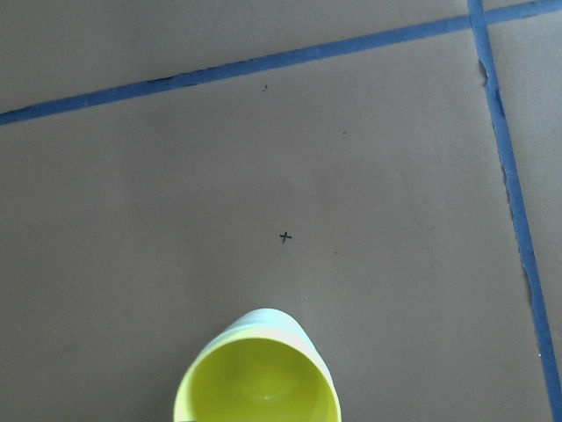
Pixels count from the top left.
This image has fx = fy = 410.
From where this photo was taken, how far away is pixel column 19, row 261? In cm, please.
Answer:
28.8 centimeters
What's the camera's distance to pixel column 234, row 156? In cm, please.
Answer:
28.8 centimeters
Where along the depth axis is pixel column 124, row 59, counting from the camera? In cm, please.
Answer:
28.9 centimeters
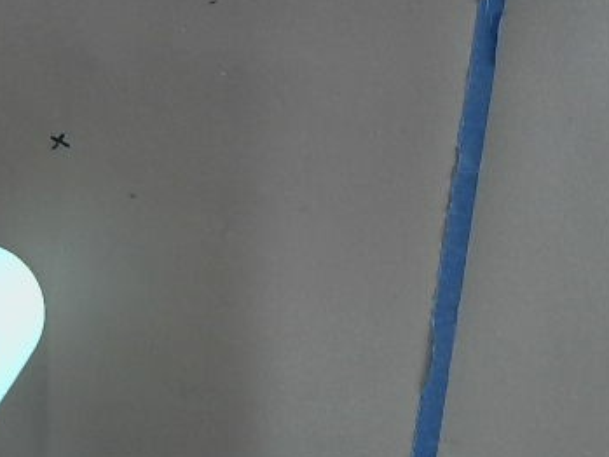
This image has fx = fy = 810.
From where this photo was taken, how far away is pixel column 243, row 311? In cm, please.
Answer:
33.4 centimeters
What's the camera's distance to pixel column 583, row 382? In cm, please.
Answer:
33.6 centimeters
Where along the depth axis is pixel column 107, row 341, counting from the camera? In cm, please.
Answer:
33.6 centimeters
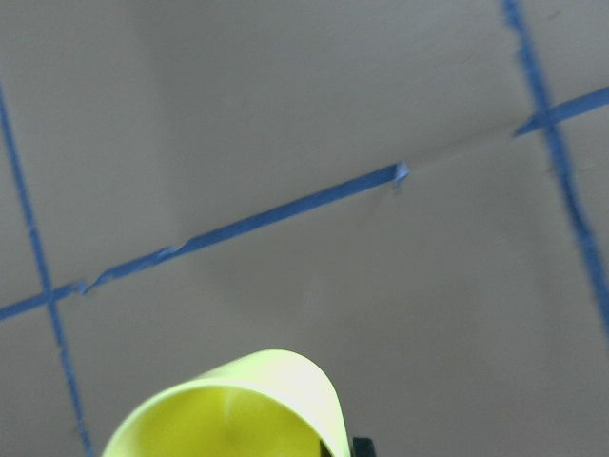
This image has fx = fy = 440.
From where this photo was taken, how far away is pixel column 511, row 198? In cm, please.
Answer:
27.8 centimeters
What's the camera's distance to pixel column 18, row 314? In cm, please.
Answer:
38.0 centimeters
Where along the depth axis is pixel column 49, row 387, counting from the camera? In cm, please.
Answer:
37.3 centimeters
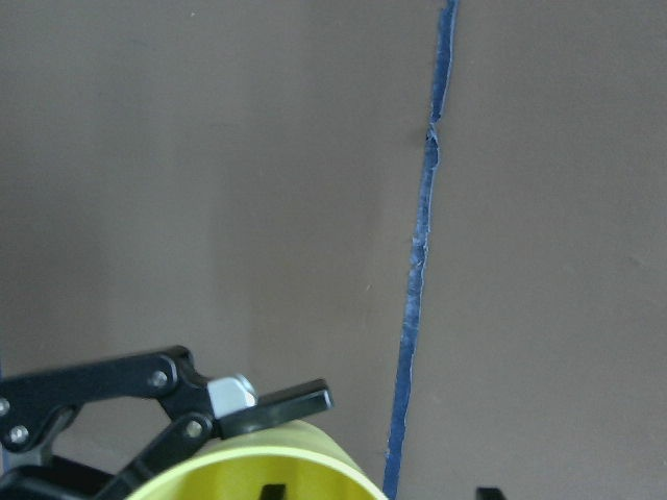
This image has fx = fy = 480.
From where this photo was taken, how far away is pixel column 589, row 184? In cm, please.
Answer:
23.9 centimeters
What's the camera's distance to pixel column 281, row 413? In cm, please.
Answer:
16.5 centimeters
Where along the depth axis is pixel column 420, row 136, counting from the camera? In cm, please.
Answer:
26.8 centimeters
